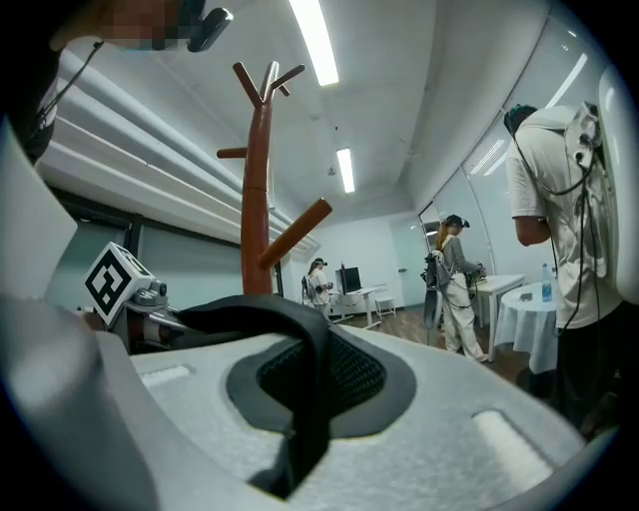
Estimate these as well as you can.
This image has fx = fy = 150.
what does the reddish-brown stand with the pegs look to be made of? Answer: wood
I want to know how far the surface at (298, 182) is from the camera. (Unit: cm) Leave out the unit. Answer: 329
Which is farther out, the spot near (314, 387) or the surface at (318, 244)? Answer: surface at (318, 244)
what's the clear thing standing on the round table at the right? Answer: a plastic water bottle
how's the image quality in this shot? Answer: It's a bit soft, with strong fisheye distortion and dark corners.
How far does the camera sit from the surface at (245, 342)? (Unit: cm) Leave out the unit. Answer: 7
